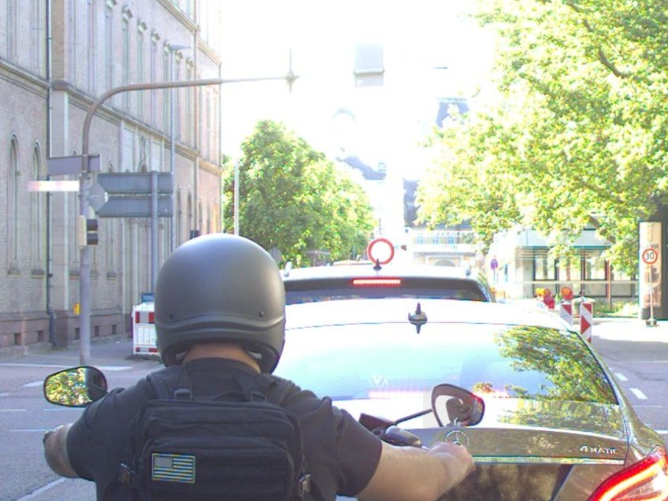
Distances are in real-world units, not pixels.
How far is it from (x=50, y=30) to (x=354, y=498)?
2107 inches

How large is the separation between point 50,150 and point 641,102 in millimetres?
25112

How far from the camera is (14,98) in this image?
177 ft

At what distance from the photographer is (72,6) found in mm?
60998

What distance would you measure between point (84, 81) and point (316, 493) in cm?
5659

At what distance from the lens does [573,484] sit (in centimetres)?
918

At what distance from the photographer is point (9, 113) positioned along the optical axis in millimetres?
49257

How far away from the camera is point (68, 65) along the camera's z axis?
60.5 m

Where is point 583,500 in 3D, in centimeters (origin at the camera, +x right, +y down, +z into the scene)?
(85, 85, 918)

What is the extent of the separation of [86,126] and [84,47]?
5.77 feet

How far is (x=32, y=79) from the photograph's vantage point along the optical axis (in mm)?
55695

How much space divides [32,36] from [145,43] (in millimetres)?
16250

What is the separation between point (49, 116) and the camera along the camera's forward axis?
5813cm

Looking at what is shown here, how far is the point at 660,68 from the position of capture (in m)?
71.8

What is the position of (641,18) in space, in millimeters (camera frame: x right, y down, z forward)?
(8588, -6444, 75218)

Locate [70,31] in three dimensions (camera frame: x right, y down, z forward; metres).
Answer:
(-5.87, -4.84, 60.85)

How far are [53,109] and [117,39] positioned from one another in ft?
29.2

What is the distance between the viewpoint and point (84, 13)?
201 ft
